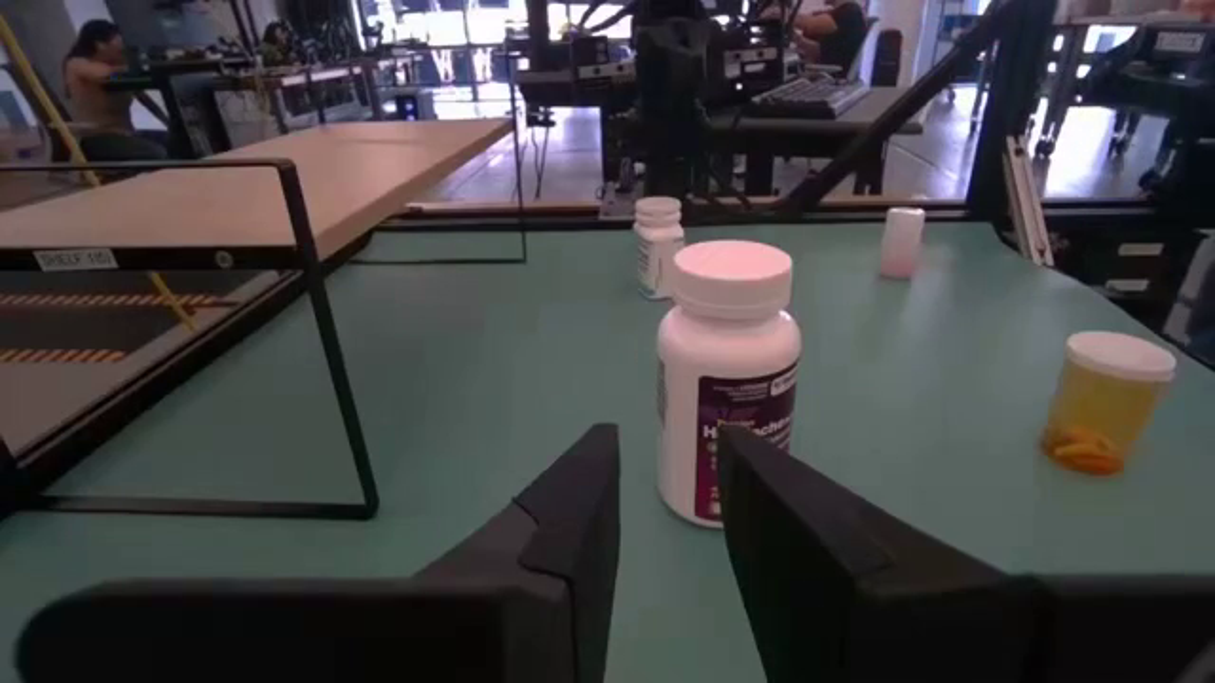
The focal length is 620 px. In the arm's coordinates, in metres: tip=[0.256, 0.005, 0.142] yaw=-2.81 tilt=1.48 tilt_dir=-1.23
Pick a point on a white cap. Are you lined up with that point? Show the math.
White cap: pixel (731, 277)
Spot straight below the gripper: below the picture
Offset right in the picture ≈ 0.037 m
Offset up in the picture ≈ 0.151 m
Picture right, in the arm's axes = (cos(yaw), sin(yaw)) = (cos(-2.81), sin(-2.81)) = (-0.946, -0.326)
Picture up, in the arm's axes = (-sin(yaw), cos(yaw)) = (0.326, -0.946)
Move = offset right · picture right + offset up · picture up = 0.037 · (-0.946, -0.326) + 0.151 · (0.326, -0.946) = (0.014, -0.155) m
Target = tip + move = (0.256, 0.005) + (0.014, -0.155) = (0.270, -0.150) m
Distance to move = √(0.014² + (-0.155)²) = 0.156 m
Lined up (within 0.02 m)? 0.156 ≥ 0.02, so no
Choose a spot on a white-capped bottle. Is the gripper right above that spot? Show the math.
White-capped bottle: pixel (728, 331)
Spot straight below the gripper: below the picture
Offset right in the picture ≈ 0.036 m
Offset up in the picture ≈ 0.150 m
Picture right, in the arm's axes = (cos(yaw), sin(yaw)) = (cos(-2.81), sin(-2.81)) = (-0.946, -0.326)
Picture up, in the arm's axes = (-sin(yaw), cos(yaw)) = (0.326, -0.946)
Move = offset right · picture right + offset up · picture up = 0.036 · (-0.946, -0.326) + 0.150 · (0.326, -0.946) = (0.015, -0.154) m
Target = tip + move = (0.256, 0.005) + (0.015, -0.154) = (0.271, -0.149) m
Distance to move = √(0.015² + (-0.154)²) = 0.155 m
Lined up (within 0.02 m)? 0.155 ≥ 0.02, so no
